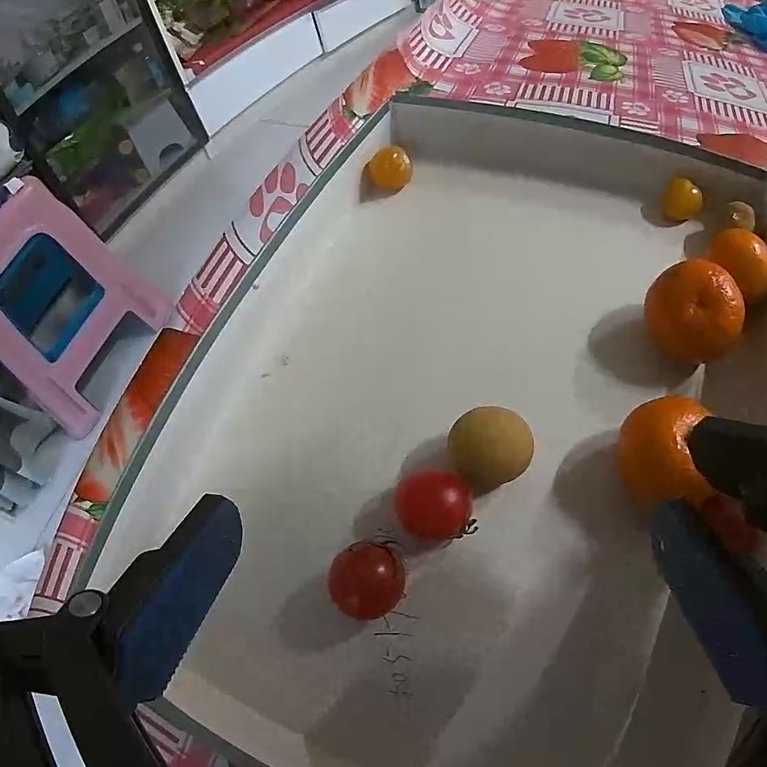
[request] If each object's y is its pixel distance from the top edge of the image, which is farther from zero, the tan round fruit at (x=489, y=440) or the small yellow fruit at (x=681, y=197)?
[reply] The tan round fruit
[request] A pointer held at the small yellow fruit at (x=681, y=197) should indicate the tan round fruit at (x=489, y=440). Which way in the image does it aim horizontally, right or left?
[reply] Left
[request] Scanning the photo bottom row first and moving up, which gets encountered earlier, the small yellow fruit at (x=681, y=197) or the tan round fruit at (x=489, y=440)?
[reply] The tan round fruit
